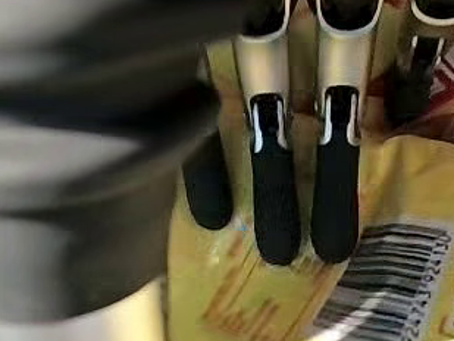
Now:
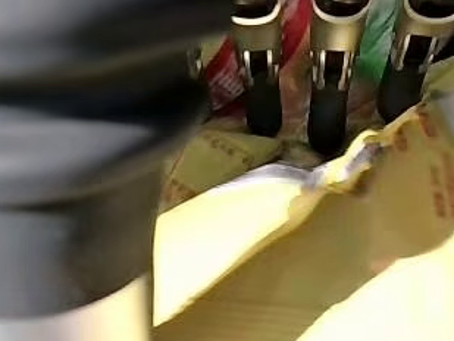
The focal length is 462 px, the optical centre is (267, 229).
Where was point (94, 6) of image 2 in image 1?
on the gripper
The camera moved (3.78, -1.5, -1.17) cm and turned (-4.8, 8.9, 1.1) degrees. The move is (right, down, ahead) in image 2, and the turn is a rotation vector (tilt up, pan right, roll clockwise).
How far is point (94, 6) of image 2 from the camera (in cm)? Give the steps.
In image 1: it moves with the camera, so can't triangulate
Estimated depth ≈ 4.4 cm
